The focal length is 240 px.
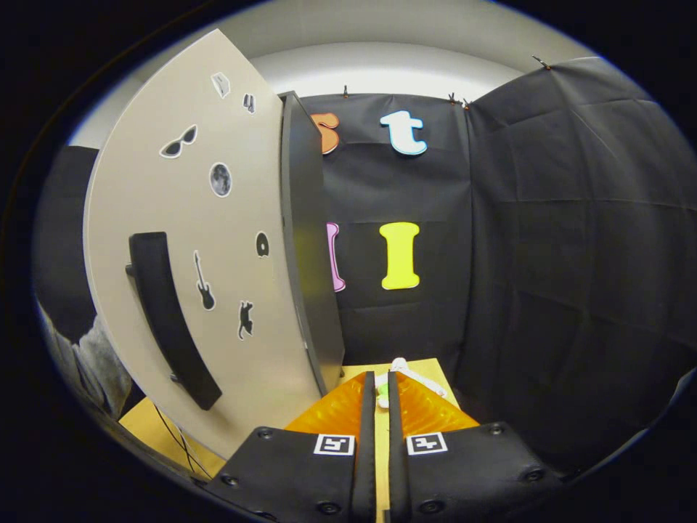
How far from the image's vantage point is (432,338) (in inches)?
39.88

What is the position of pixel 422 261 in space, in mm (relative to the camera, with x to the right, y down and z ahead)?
(308, 1, 941)

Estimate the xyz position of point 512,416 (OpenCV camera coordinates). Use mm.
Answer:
(686, 775, 605)

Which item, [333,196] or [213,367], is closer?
[213,367]

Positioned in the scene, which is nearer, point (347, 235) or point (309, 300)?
point (309, 300)

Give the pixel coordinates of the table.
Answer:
(420, 370)

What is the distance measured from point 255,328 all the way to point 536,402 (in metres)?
0.998

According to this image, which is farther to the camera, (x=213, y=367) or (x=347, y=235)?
(x=347, y=235)

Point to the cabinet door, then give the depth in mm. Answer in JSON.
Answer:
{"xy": [202, 290], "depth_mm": 181}

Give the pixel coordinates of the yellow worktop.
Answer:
[144, 425]

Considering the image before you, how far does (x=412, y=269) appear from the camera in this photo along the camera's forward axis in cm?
94.6

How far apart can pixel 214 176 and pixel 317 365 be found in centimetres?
41.7

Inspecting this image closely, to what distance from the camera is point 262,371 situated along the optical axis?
0.826 ft

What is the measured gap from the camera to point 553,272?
52.5 centimetres

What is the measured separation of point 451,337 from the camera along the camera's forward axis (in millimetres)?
1016

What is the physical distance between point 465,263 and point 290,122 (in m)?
0.917

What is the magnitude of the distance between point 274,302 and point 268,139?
30.3 centimetres

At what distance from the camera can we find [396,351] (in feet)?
3.341

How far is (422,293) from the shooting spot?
3.176ft

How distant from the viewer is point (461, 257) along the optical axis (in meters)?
0.940
